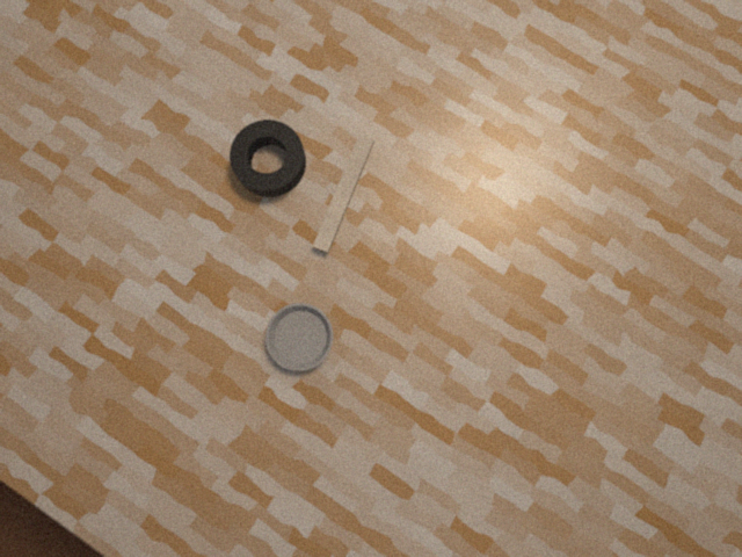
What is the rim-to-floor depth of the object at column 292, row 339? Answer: 0.8 centimeters
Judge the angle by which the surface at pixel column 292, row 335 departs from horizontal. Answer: 0°
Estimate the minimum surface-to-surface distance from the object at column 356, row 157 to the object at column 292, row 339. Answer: 4.5 centimeters
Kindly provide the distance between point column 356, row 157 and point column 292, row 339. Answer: 16.0 centimeters
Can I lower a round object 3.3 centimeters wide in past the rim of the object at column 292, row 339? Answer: Yes
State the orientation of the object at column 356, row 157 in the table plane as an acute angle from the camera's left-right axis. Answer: 69°
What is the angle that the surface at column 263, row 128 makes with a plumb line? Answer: 90°
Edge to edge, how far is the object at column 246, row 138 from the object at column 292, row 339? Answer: 9.4 centimeters
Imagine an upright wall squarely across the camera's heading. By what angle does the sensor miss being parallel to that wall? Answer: 81°
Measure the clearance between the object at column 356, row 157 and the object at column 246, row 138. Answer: 3.2 centimeters
